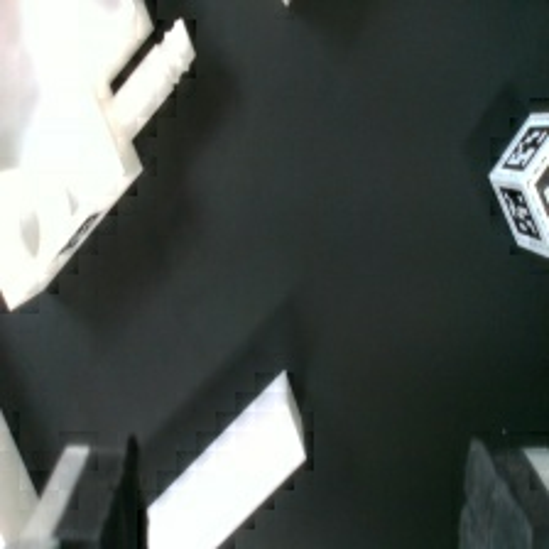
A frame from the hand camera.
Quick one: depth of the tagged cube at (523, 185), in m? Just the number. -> 0.195
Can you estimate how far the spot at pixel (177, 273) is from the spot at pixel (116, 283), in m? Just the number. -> 0.035
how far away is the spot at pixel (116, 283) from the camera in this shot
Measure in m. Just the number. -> 0.224
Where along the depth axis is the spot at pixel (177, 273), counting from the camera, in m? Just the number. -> 0.224
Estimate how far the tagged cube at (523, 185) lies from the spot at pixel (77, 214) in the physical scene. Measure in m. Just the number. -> 0.222
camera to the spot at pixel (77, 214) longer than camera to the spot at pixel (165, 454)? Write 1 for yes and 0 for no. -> 0
